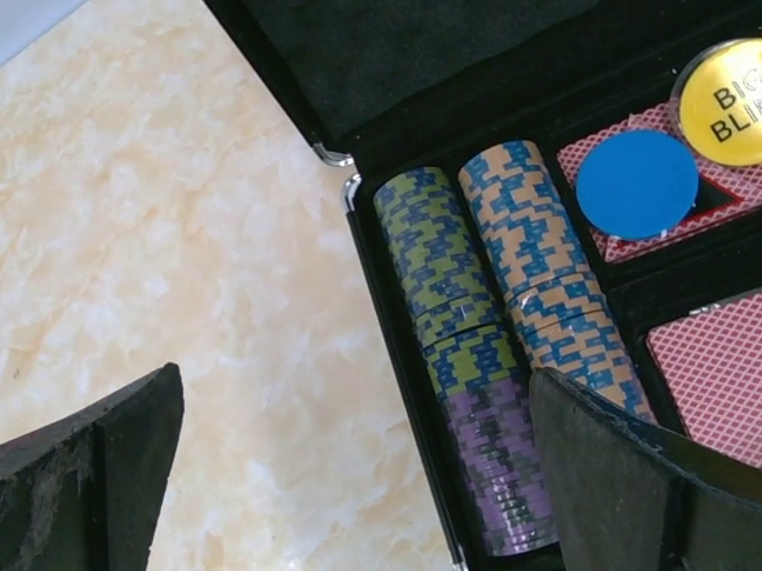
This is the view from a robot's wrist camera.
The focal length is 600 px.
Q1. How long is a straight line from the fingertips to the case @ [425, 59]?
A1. 185 mm

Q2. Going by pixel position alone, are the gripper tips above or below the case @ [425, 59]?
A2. below

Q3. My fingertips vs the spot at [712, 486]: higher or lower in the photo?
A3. higher

